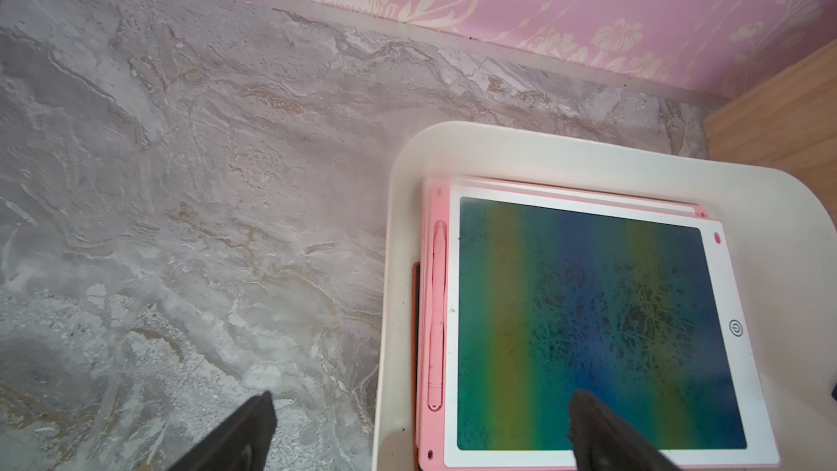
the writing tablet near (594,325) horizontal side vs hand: right
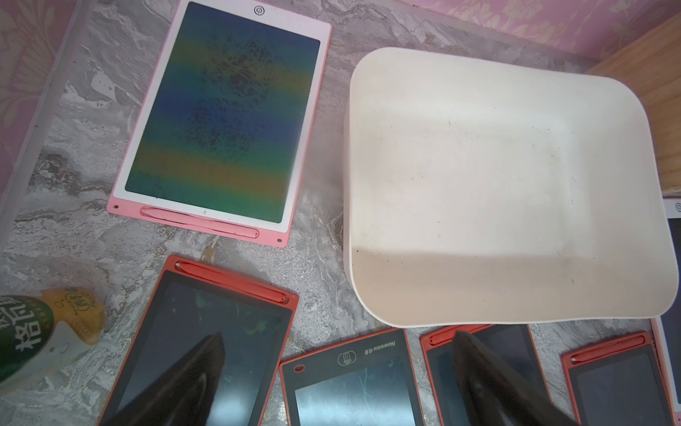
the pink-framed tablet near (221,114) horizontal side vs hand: left
